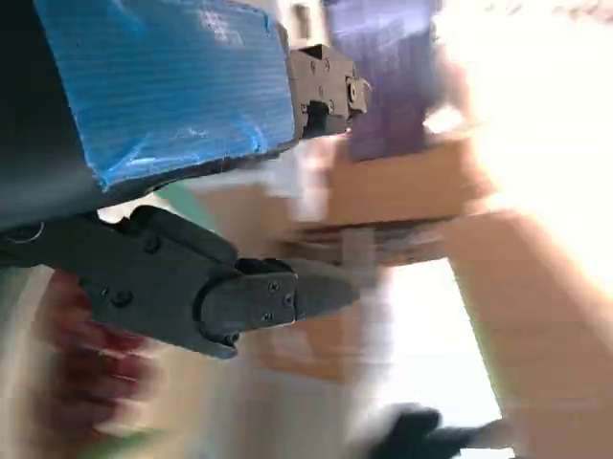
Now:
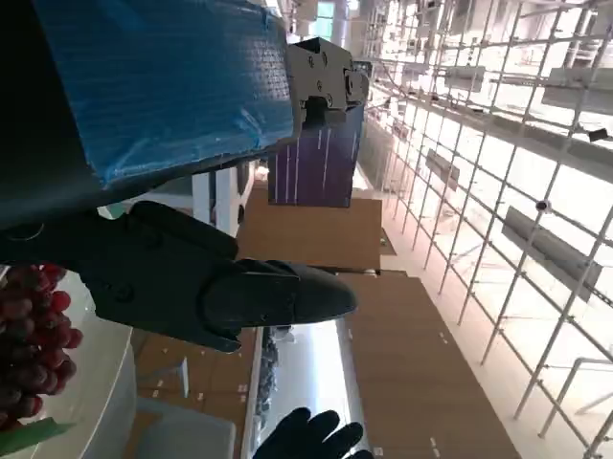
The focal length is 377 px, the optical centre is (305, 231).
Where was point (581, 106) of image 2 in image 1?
out of view
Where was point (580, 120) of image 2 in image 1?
out of view
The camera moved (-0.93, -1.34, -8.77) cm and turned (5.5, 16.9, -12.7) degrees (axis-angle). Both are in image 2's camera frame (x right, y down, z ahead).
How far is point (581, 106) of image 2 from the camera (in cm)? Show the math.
In image 1: out of view, so can't triangulate
Depth by eye ≈ 255.6 cm
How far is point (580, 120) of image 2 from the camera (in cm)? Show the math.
In image 1: out of view, so can't triangulate
Depth by eye ≈ 261.3 cm
